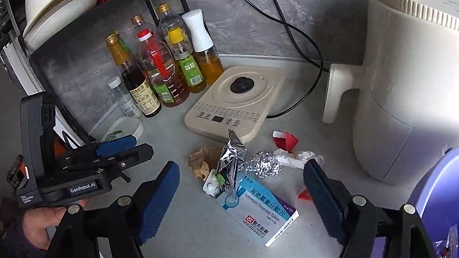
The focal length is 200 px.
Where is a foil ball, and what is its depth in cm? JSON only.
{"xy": [265, 163], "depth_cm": 27.4}
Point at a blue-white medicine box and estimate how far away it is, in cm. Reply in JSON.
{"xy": [261, 209], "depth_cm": 24.0}
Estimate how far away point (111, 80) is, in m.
0.446
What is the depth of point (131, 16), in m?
0.479
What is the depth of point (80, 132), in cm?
25.4
